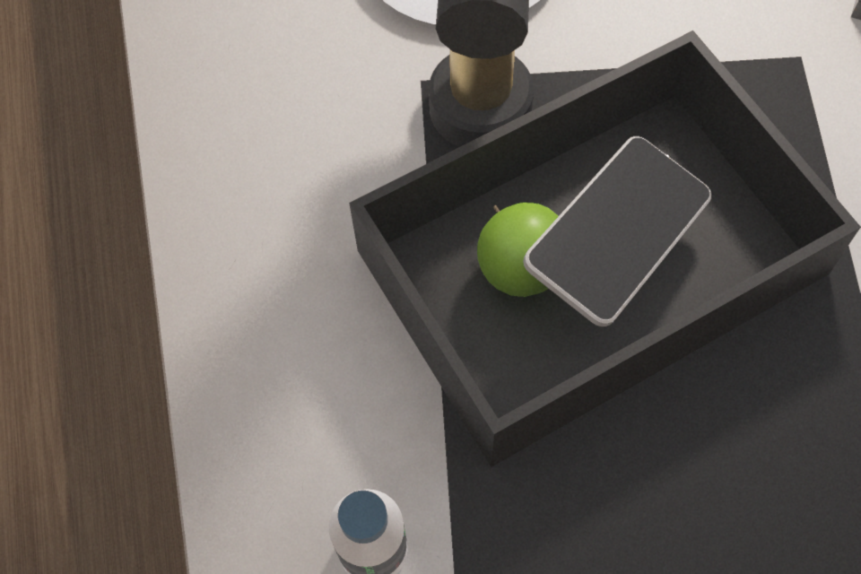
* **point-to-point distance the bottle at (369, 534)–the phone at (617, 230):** 11.1 in
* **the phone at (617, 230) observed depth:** 31.3 in
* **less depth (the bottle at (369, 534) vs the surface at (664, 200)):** the bottle at (369, 534)
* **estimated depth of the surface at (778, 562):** 29.8 in
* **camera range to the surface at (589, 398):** 30.6 in
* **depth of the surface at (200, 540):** 30.4 in
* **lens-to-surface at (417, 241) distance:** 34.1 in
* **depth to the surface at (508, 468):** 31.1 in
